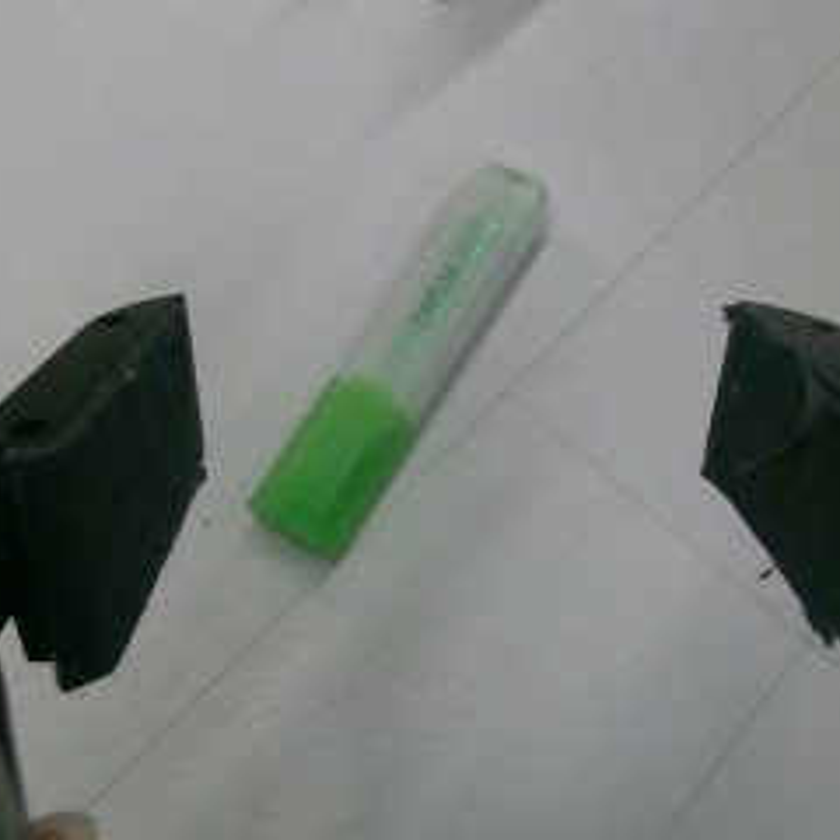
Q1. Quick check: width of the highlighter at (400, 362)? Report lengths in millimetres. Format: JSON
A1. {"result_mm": 23}

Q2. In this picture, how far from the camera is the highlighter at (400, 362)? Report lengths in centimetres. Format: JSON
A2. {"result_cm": 19.2}

